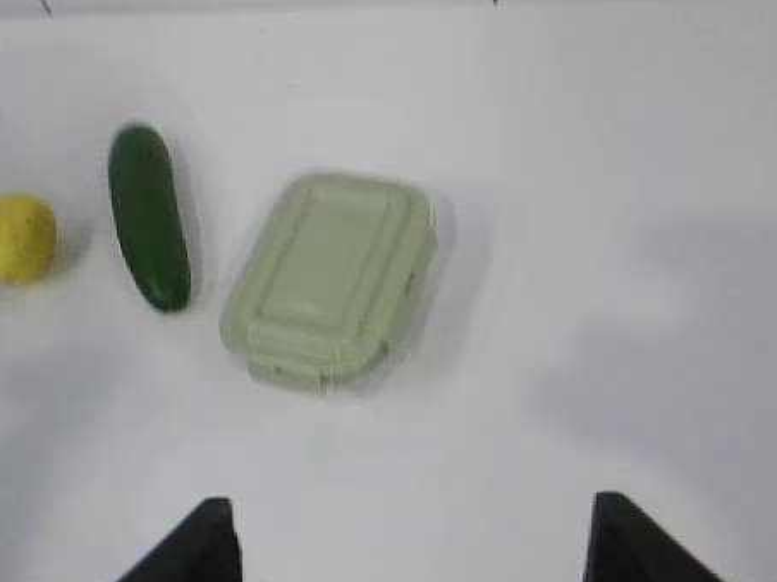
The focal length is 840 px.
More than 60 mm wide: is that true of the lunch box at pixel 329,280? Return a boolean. true
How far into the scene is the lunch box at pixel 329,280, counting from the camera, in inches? roughly 19.4 in
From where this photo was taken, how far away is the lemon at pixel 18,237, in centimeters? roughly 57.1 cm
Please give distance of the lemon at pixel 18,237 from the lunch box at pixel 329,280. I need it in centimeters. roughly 23.3 cm
